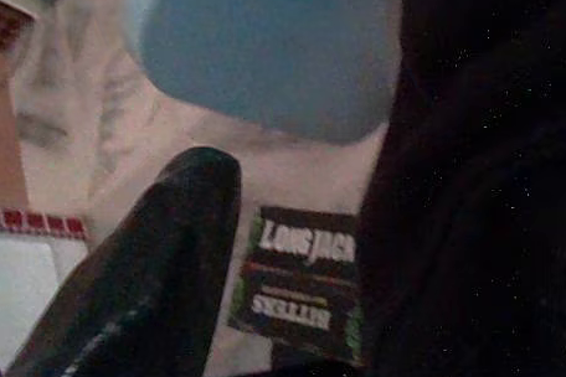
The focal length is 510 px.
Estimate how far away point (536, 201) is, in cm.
8.3
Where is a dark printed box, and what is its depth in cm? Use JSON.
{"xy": [302, 284], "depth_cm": 72.7}
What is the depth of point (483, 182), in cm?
8.9
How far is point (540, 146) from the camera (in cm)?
8.3
